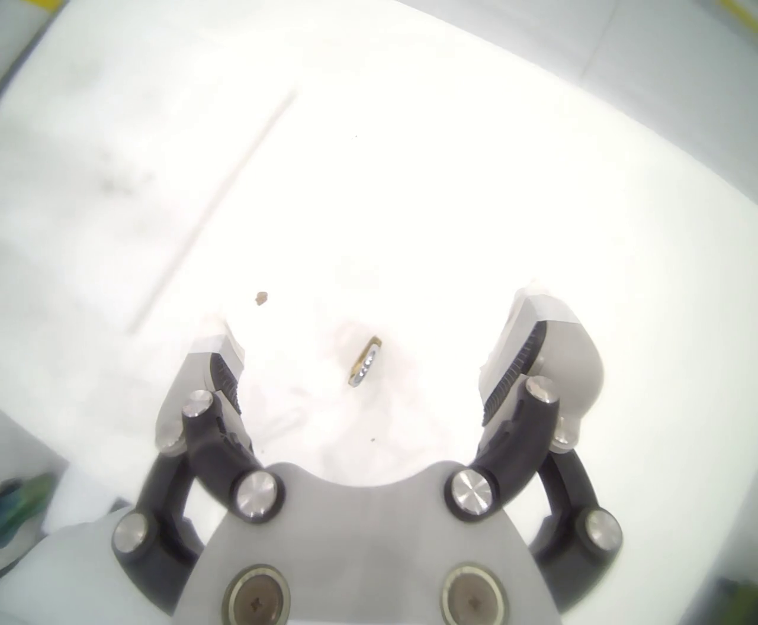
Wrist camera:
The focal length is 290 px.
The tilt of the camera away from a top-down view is 2 deg.
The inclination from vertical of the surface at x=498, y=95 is 90 deg.
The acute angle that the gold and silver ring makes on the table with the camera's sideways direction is 59 deg.
